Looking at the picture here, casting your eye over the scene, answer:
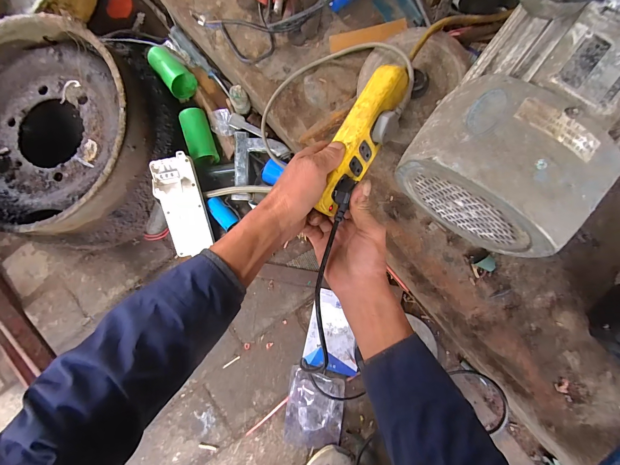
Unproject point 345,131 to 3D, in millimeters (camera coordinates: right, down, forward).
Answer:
(42, -118, 337)

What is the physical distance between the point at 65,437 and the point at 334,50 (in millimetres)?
508

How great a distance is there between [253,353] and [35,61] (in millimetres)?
717

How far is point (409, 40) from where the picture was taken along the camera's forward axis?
0.379 m

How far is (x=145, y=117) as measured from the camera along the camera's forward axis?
1.762 feet

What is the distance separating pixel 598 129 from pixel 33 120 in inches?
39.66

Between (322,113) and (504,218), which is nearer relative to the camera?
(504,218)

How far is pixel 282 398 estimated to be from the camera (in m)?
0.581

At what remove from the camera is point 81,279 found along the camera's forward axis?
654 mm

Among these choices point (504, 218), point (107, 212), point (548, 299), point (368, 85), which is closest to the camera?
point (504, 218)

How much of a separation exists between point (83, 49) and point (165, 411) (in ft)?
2.392

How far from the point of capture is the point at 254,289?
23.69 inches

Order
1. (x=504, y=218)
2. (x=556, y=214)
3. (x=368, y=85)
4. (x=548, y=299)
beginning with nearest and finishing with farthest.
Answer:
(x=556, y=214)
(x=504, y=218)
(x=368, y=85)
(x=548, y=299)

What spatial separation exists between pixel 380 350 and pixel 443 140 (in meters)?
0.214

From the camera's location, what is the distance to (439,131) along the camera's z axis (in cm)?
26.5

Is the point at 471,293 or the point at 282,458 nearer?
the point at 471,293

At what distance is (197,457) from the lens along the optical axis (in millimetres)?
598

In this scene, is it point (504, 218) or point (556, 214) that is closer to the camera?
point (556, 214)

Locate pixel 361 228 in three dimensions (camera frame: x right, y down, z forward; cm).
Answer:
(5.8, -0.4, 32.2)

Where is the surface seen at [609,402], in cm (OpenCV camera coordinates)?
(38.0, 21.6, 36.7)

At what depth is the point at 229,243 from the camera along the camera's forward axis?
0.268 meters

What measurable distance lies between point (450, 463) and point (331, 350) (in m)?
0.338

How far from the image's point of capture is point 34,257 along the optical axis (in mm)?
675
